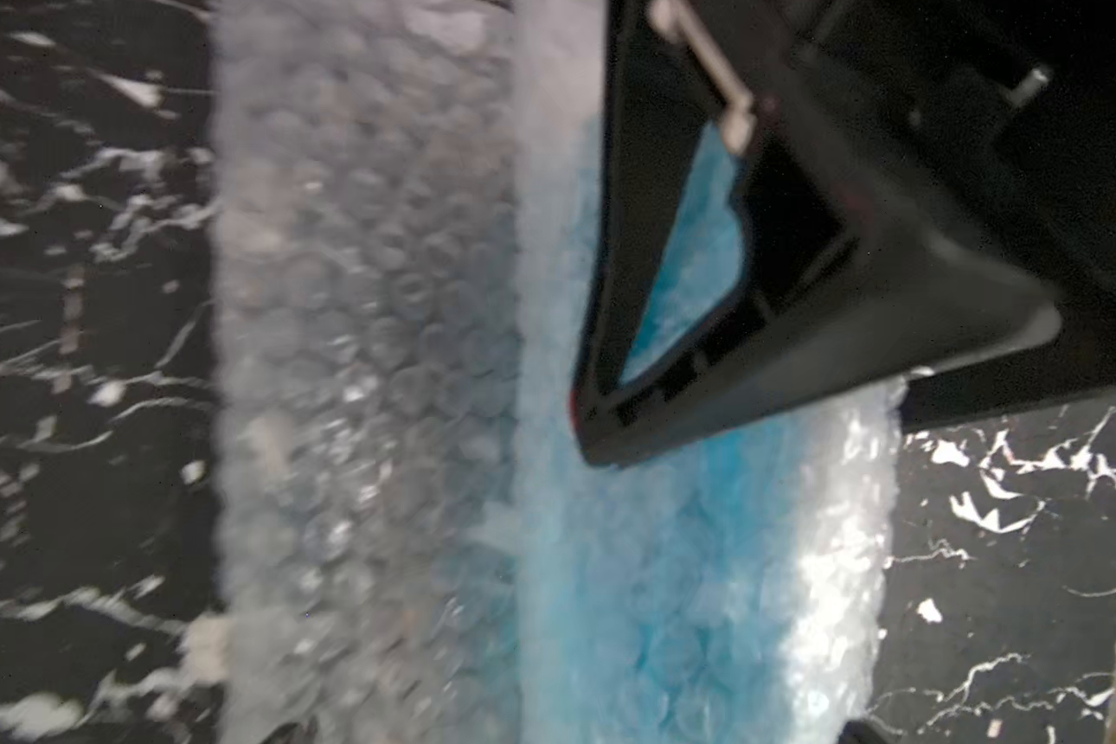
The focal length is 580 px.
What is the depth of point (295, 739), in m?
0.091
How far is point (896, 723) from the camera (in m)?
0.187
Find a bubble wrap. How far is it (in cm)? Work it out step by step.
Pixel: (368, 345)
Endpoints: (218, 438), (512, 436)
Size in pixels = sqrt((512 - 218)**2 + (438 - 436)**2) = 294 px
Real size ~ 6.7 cm
Distance from the camera = focal length * real size / size in pixels = 580 * 6.7 / 294 = 13.2 cm
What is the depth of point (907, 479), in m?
0.184
